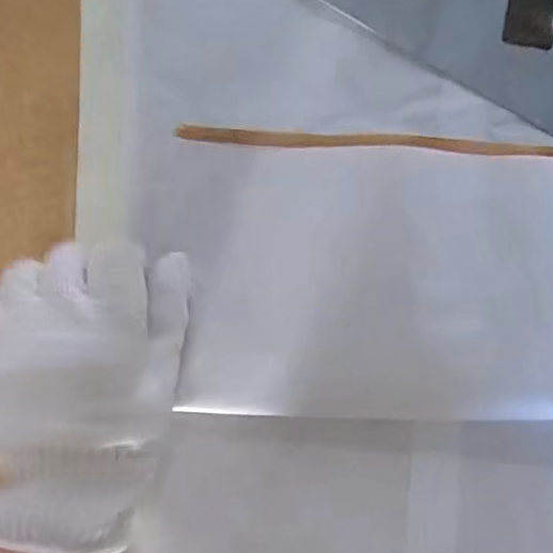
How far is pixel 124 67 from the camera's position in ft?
1.052

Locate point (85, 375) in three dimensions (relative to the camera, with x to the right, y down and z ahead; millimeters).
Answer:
(-77, 41, 265)

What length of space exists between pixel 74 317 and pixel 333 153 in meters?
0.140

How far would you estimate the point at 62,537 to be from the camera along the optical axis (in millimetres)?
268

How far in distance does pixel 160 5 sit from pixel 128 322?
15.9 cm

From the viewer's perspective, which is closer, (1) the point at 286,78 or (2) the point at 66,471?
(2) the point at 66,471

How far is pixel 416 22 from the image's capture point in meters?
0.315

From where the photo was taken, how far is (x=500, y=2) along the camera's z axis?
309 millimetres

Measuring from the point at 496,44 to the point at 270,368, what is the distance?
0.659 feet

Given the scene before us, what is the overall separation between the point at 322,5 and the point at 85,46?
120mm

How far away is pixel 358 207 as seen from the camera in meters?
0.302

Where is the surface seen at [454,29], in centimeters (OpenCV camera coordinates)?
(9.1, -12.6, 31.3)

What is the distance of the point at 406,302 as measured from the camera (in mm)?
305

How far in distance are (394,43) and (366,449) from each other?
0.209 m

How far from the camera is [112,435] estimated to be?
0.890ft

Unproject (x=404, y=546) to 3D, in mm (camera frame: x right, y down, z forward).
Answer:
(67, 141, 319)

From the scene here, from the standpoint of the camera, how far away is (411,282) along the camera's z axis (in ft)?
0.992

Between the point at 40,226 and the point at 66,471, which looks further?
the point at 40,226

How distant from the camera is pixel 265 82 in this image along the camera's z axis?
1.059ft

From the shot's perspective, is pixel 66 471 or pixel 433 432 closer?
pixel 66 471

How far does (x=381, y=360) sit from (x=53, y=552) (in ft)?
0.551
